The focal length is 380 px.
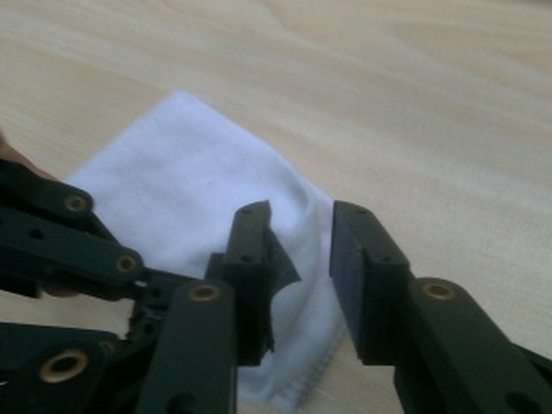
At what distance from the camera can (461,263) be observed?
0.145 meters

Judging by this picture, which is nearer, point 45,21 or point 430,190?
point 430,190

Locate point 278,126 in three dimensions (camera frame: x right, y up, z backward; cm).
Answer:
(0.1, 4.0, -18.9)

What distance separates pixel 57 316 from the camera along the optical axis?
0.200 metres

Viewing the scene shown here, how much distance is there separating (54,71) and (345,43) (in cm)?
20.7

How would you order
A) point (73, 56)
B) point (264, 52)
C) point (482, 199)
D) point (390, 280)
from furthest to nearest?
point (73, 56)
point (264, 52)
point (482, 199)
point (390, 280)

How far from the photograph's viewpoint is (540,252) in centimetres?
13.8

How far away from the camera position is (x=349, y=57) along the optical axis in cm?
18.7

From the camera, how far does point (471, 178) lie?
0.502 ft

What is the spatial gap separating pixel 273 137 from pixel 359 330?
132 mm

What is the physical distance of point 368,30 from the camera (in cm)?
18.8

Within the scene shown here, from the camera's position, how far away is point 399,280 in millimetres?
69

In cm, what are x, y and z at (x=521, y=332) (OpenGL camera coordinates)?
(8.7, -4.4, -13.3)

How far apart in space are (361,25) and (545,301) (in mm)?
147

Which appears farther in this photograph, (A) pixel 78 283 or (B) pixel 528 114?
(B) pixel 528 114

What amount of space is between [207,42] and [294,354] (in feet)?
0.590

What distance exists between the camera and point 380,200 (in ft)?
0.533

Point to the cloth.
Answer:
(194, 181)
